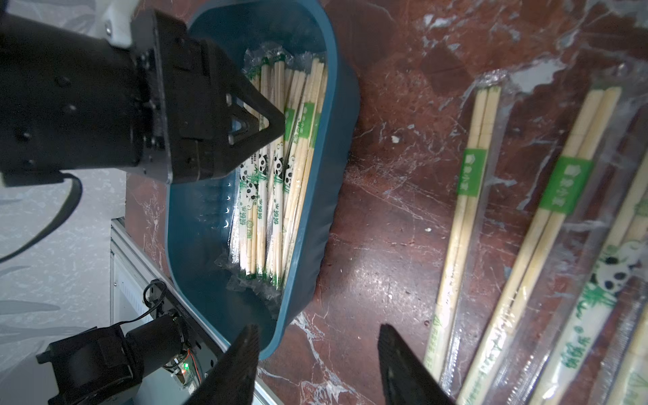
> Left/right offset of the green label at column 570, row 174 with respect to the end effector?
Right 129 mm.
> I'd like the distance from the camera to the green label at column 570, row 174.
Around 116 mm.
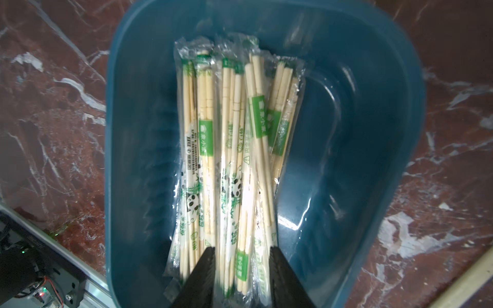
> Left/right offset of the green label at column 206, row 133 with respect to the end effector?
Left 29 mm.
> I'd like the distance from the camera to the green label at column 206, row 133.
Around 137 mm.
